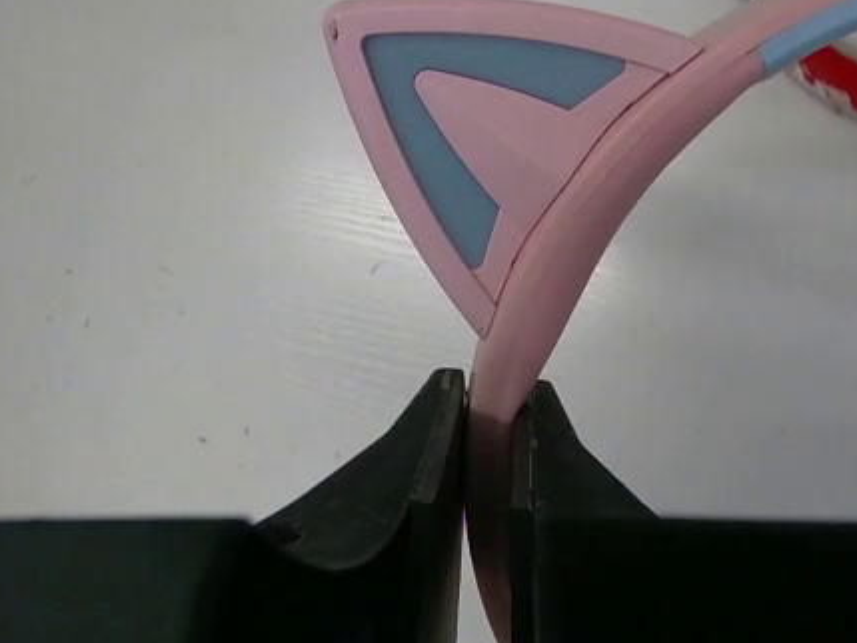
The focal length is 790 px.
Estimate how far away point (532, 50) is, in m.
0.107
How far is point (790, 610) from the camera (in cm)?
3.2
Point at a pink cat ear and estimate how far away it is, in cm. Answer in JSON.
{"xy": [482, 100], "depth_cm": 10.9}
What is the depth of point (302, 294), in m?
0.401
